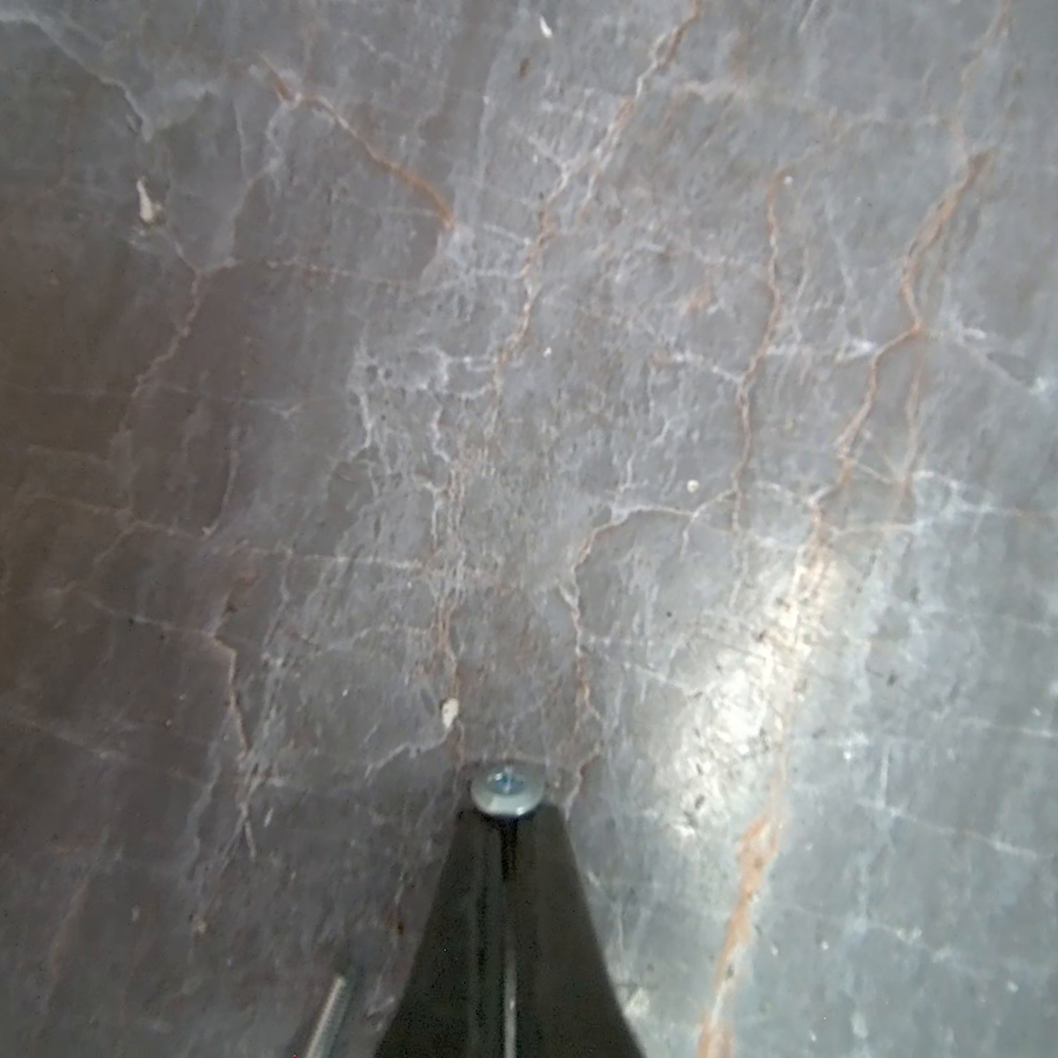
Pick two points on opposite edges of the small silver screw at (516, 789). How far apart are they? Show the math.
Real size: about 1.3 cm
Edge pixels: (468, 793), (546, 788)
Size in the image = sqrt((546 - 468)^2 + (793 - 788)^2) = 78 px
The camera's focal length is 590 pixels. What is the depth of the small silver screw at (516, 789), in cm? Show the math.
Distance from the camera = focal length * real size / size in the image = 590 * 1.3 / 78 = 9.8 cm
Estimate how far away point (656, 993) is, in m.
0.097
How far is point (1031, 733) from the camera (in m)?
0.099
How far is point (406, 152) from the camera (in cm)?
9.9
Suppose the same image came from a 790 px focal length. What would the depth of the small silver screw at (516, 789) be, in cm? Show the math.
Distance from the camera = focal length * real size / size in the image = 790 * 1.3 / 78 = 13.2 cm
